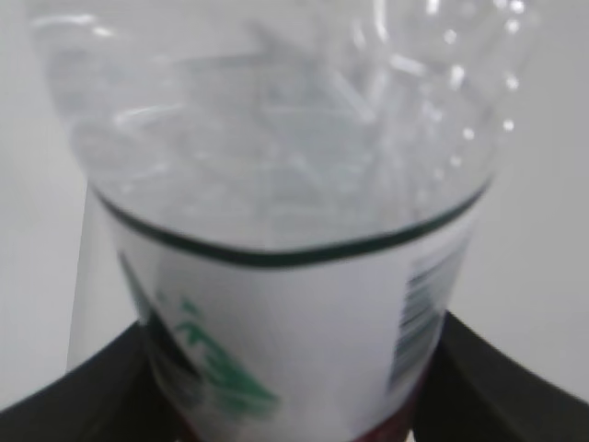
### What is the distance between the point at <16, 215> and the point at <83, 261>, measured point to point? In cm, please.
Close to 9.8 centimeters.

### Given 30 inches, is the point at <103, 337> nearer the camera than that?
yep

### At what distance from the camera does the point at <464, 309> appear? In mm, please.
The camera is 365 millimeters from the point at <464, 309>.

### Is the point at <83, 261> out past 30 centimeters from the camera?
yep

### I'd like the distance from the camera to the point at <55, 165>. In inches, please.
Roughly 17.8 inches from the viewpoint.

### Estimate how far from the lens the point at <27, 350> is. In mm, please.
364 millimeters from the camera.

